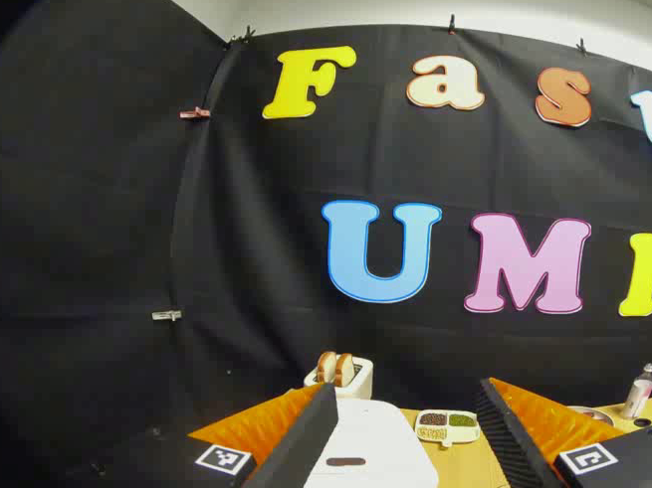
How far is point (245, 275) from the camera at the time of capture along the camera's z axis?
94.5cm

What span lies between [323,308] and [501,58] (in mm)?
1056

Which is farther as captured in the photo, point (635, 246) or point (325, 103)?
point (325, 103)

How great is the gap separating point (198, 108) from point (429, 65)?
0.793 metres

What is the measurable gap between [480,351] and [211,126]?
1.172 meters

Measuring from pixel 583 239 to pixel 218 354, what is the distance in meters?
1.182

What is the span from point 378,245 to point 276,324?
0.405m

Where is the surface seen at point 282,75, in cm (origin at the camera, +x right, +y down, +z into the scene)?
(-18.3, -64.0, 93.8)

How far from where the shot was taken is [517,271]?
0.724 metres

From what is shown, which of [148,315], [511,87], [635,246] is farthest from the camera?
[148,315]

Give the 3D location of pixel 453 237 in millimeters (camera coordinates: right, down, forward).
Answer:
(334, -21, 790)

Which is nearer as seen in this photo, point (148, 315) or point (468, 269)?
point (468, 269)

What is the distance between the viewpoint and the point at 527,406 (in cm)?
8.8

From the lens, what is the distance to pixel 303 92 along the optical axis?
91.7cm

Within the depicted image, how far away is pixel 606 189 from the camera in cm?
60.9

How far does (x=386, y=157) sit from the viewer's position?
84.6 centimetres

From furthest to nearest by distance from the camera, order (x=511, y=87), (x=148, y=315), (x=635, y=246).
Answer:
1. (x=148, y=315)
2. (x=511, y=87)
3. (x=635, y=246)

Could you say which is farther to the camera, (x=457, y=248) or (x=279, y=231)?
(x=279, y=231)

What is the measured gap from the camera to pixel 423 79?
2.677ft

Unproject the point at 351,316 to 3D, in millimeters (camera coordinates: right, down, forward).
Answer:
(66, 228, 859)

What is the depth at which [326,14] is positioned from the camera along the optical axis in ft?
3.031

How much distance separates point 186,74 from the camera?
903 mm

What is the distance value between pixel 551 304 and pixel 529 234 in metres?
0.232
